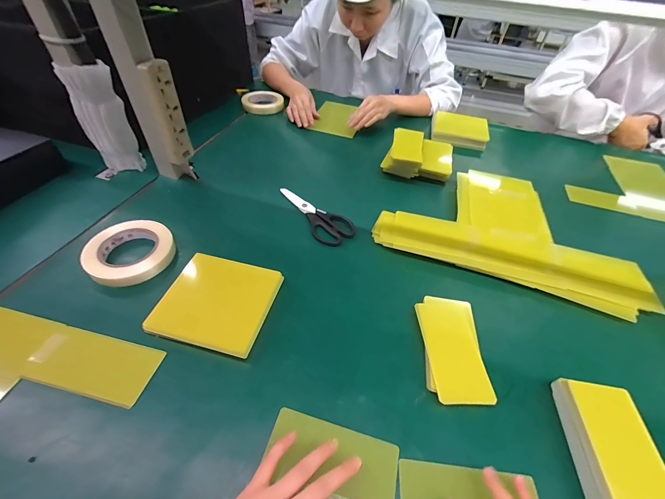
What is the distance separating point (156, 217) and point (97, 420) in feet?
1.138

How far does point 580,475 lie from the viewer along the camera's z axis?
12.47 inches

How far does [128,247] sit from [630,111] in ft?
4.332

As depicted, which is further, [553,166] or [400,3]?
[553,166]

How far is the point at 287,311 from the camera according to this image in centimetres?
43.3

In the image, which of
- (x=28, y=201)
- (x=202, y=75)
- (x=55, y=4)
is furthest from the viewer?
(x=202, y=75)

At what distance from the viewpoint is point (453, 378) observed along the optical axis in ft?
1.197

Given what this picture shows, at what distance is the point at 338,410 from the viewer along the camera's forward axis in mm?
350

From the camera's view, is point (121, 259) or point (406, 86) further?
point (406, 86)

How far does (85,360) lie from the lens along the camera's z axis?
35.5 centimetres

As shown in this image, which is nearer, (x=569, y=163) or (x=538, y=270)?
(x=538, y=270)

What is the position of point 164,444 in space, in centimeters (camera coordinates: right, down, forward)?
(-17.5, 20.3, 31.3)

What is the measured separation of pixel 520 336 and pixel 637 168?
784 millimetres

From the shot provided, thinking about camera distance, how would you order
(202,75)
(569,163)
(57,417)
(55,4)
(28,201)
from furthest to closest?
(569,163), (202,75), (28,201), (55,4), (57,417)

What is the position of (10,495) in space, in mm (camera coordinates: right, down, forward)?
(-291, 223, 272)

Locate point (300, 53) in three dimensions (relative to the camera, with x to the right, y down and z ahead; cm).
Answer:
(-10.1, -61.5, 94.0)

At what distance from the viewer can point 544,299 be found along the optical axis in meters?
0.479

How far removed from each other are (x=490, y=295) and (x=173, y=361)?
1.530ft

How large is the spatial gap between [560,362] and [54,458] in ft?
1.996

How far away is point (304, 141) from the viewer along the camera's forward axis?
798mm

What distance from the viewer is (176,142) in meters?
0.538

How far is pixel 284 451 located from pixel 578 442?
0.316m

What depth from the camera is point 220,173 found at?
2.177ft
